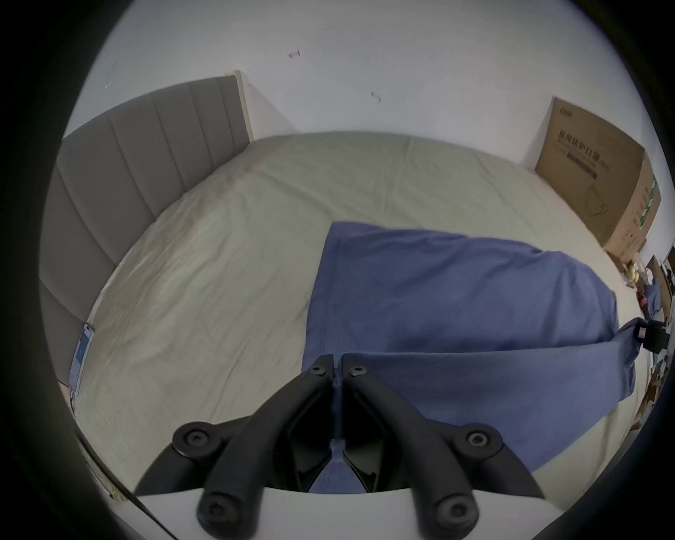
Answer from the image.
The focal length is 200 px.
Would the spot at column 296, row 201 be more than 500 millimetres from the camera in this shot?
No.
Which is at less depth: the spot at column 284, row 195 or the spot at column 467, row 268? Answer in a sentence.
The spot at column 467, row 268 is in front.
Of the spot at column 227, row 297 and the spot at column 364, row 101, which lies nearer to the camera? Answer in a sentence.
That would be the spot at column 227, row 297.
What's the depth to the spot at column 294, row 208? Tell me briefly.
Roughly 323 millimetres.
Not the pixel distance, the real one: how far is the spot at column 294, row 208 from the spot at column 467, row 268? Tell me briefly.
~281 millimetres
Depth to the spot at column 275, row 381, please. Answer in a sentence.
It's 157 millimetres away.
